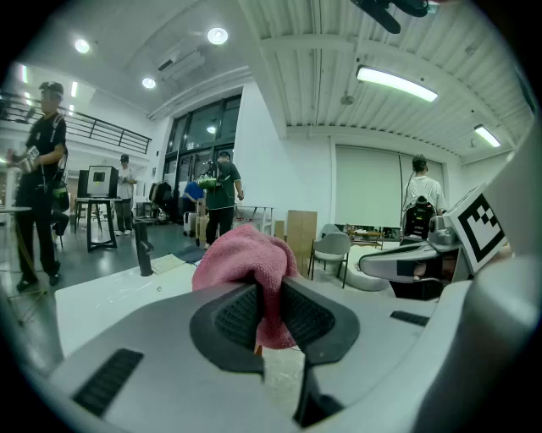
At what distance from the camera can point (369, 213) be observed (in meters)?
2.541

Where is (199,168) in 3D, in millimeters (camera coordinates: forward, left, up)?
(3759, 2295, 1509)

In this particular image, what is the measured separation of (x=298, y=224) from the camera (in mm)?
2734

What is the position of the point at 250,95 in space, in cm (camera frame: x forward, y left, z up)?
(304.0, 59.7, 359.6)

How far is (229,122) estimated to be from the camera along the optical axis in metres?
3.582

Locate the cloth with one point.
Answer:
[246,252]

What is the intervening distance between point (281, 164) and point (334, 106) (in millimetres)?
1659

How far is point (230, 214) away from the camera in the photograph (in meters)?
1.975

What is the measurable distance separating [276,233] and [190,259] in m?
2.438

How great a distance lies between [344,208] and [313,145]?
1598 millimetres

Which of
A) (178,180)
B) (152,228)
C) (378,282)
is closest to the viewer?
(378,282)

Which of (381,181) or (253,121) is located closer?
(381,181)

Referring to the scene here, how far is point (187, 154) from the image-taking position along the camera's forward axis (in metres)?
3.849

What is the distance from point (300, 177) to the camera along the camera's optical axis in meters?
2.769

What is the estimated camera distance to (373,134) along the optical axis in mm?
2263

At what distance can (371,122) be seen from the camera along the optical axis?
2.044 m

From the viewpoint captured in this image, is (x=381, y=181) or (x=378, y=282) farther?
(x=381, y=181)

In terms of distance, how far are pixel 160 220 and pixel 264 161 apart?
3.805 meters
